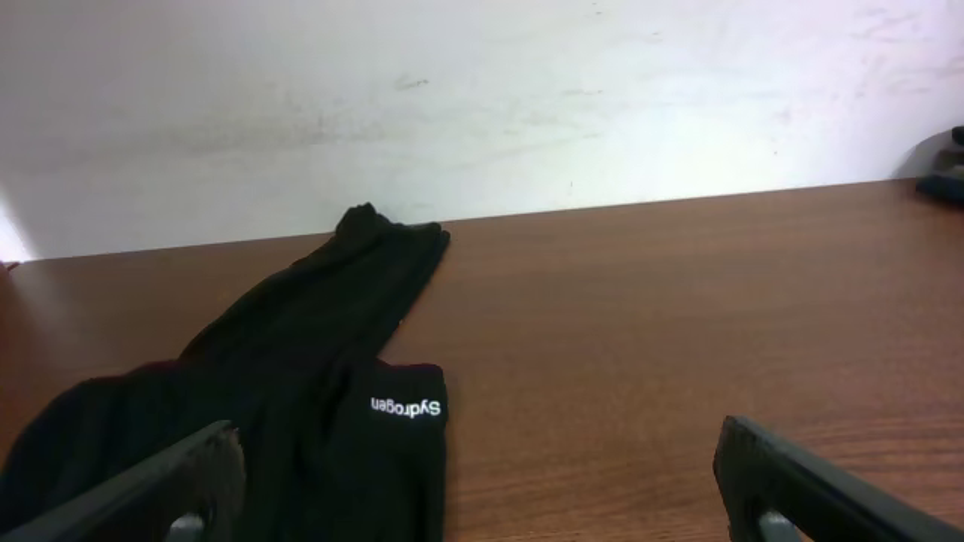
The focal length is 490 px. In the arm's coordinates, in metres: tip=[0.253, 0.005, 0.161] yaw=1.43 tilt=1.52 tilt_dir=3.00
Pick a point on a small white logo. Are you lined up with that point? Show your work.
Small white logo: pixel (430, 407)
Spot straight below the gripper: below the image
Gap right in the image ≈ -0.043 m
Gap up in the image ≈ 0.171 m
Image right, in the arm's axes = (cos(yaw), sin(yaw)) = (cos(1.43), sin(1.43)) = (0.140, 0.990)
Image up, in the arm's axes = (-sin(yaw), cos(yaw)) = (-0.990, 0.140)
Move = gap right · image right + gap up · image up = -0.043 · (0.140, 0.990) + 0.171 · (-0.990, 0.140) = (-0.175, -0.019) m
Target = tip + move = (0.253, 0.005) + (-0.175, -0.019) = (0.078, -0.014) m
Distance to move = √((-0.175)² + (-0.019)²) = 0.176 m
Lined up (within 0.02 m)? 0.176 ≥ 0.02, so no
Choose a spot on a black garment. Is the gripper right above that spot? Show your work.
Black garment: pixel (279, 371)
Spot straight below the gripper: below the image
Gap right in the image ≈ -0.157 m
Gap up in the image ≈ 0.207 m
Image right, in the arm's axes = (cos(yaw), sin(yaw)) = (cos(1.43), sin(1.43)) = (0.140, 0.990)
Image up, in the arm's axes = (-sin(yaw), cos(yaw)) = (-0.990, 0.140)
Move = gap right · image right + gap up · image up = -0.157 · (0.140, 0.990) + 0.207 · (-0.990, 0.140) = (-0.227, -0.126) m
Target = tip + move = (0.253, 0.005) + (-0.227, -0.126) = (0.026, -0.121) m
Distance to move = √((-0.227)² + (-0.126)²) = 0.260 m
Lined up (within 0.02 m)? 0.260 ≥ 0.02, so no
